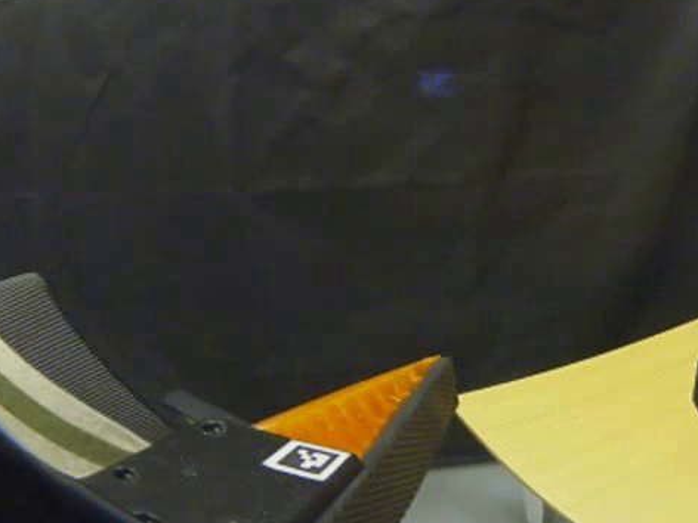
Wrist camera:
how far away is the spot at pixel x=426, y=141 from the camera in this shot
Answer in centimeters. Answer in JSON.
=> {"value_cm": 61.6}
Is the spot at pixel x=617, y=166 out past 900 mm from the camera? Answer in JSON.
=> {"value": false}
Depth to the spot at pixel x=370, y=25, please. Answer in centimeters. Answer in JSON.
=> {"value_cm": 55.8}
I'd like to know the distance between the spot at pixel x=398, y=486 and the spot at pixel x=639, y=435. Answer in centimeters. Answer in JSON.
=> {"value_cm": 36.0}
